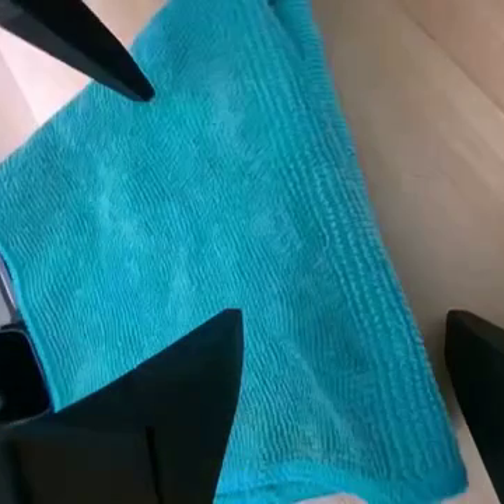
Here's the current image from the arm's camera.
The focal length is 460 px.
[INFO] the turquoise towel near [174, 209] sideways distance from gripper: 0.055 m to the left
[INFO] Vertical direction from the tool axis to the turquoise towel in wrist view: up
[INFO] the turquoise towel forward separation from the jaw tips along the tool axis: 0.045 m
